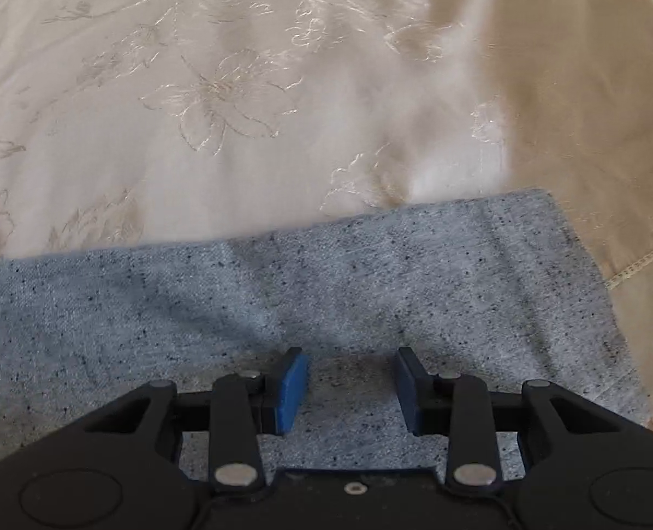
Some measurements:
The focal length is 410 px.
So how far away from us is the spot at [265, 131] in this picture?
18.9 cm
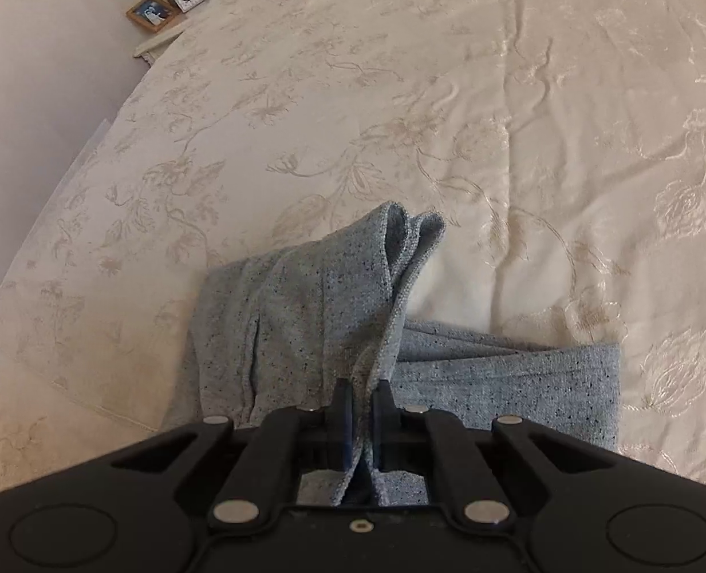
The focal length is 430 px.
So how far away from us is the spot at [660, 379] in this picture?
22.7 cm
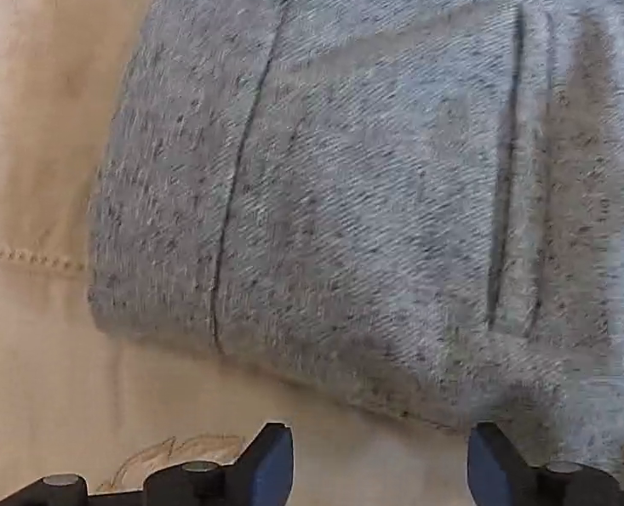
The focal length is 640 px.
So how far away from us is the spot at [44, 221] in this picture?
20.3 cm
